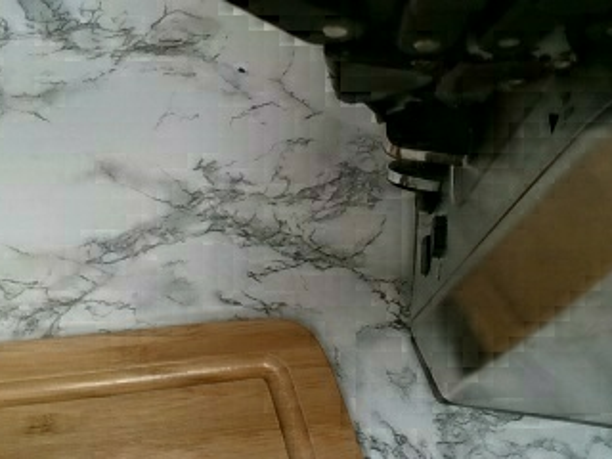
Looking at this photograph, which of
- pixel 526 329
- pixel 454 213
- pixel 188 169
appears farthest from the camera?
pixel 188 169

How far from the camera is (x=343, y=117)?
310mm

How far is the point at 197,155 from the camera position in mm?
291

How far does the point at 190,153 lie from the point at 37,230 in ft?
0.258

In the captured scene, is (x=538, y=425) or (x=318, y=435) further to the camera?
(x=538, y=425)

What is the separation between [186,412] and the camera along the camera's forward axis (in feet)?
0.710

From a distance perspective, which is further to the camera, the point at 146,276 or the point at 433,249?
the point at 146,276

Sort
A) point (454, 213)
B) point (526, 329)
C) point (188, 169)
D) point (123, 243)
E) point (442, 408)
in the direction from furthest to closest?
1. point (188, 169)
2. point (123, 243)
3. point (442, 408)
4. point (454, 213)
5. point (526, 329)

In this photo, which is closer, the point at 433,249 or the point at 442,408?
the point at 433,249

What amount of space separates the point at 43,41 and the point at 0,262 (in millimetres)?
131

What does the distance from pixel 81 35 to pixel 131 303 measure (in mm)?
160

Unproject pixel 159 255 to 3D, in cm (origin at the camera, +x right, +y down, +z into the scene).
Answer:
(-6.6, 1.2, 26.5)

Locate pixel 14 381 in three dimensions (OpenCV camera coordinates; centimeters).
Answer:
(-10.7, 5.6, 21.6)

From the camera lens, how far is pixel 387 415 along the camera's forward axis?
24.1 cm

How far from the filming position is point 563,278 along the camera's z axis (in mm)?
144

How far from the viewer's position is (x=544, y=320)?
156mm

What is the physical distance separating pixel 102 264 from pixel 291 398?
0.342 ft

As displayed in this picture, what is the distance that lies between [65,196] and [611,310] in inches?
9.01

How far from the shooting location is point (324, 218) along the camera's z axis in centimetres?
28.1

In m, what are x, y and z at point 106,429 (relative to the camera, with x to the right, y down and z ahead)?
(-0.071, 0.071, 0.211)

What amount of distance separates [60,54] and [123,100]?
1.84 inches

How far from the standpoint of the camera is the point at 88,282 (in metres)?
0.256

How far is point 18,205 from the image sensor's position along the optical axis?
0.884ft
